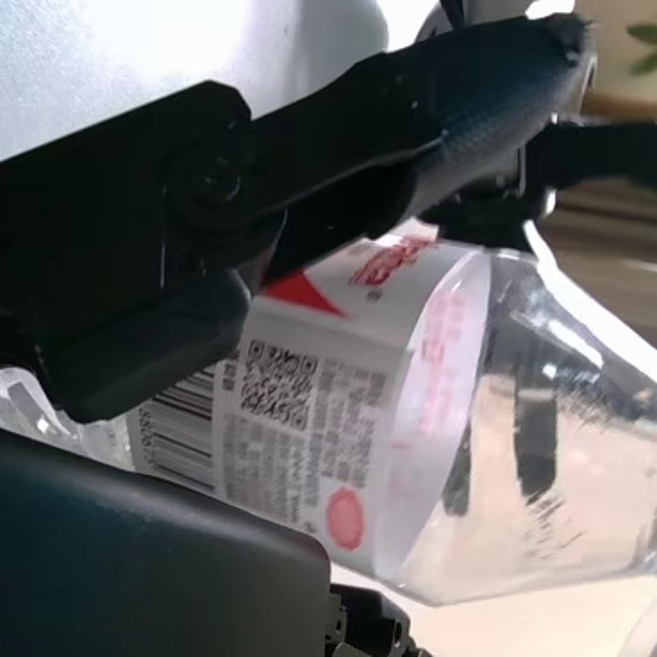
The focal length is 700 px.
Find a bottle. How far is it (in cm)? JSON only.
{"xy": [429, 406], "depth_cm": 9.4}
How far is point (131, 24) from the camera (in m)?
0.185
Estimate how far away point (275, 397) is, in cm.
10.2
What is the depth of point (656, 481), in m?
0.092
